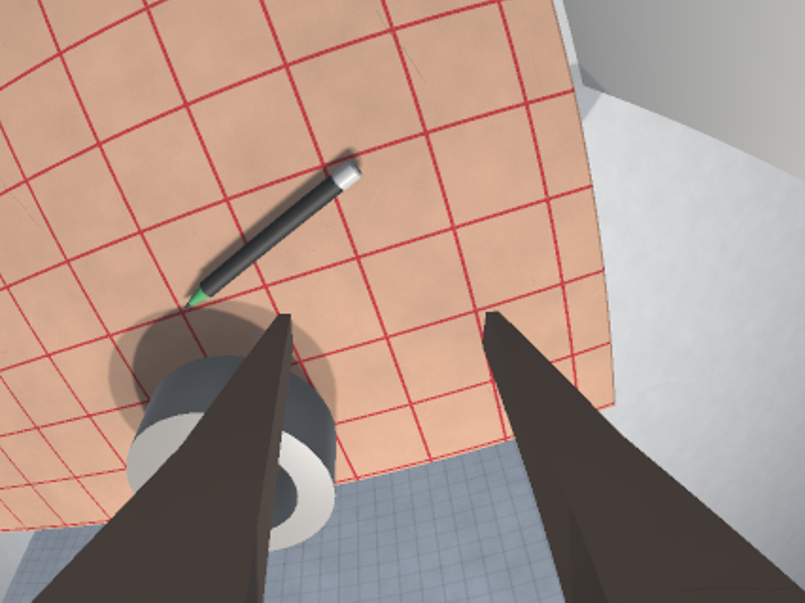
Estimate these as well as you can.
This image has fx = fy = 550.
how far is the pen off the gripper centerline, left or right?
Left: 41 mm
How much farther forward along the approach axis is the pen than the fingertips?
128 mm
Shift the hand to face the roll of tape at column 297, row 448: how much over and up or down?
Left: 33 mm, down: 127 mm
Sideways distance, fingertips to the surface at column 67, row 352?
Left: 174 mm
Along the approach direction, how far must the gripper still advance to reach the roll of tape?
89 mm
